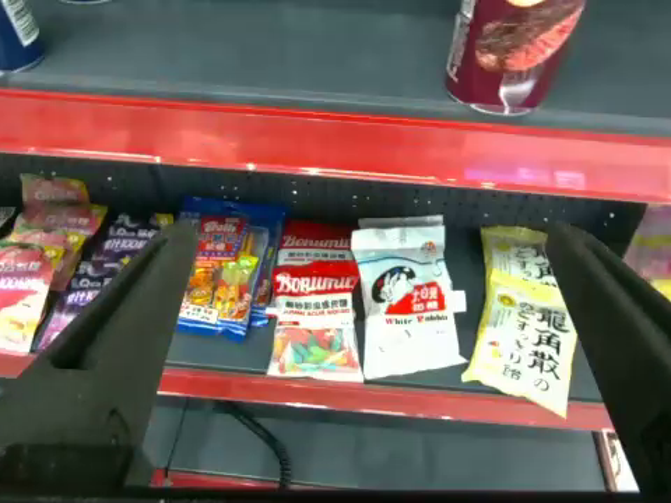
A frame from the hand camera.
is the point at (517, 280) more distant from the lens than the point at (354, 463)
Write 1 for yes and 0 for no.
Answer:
0
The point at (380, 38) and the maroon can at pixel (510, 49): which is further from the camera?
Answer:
Of the point at (380, 38) and the maroon can at pixel (510, 49), the more remote from the camera is the point at (380, 38).
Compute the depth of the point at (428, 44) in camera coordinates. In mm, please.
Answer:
The estimated depth of the point at (428, 44) from the camera is 340 mm.
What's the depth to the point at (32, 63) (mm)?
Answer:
Along the camera's viewing axis, the point at (32, 63) is 305 mm out.
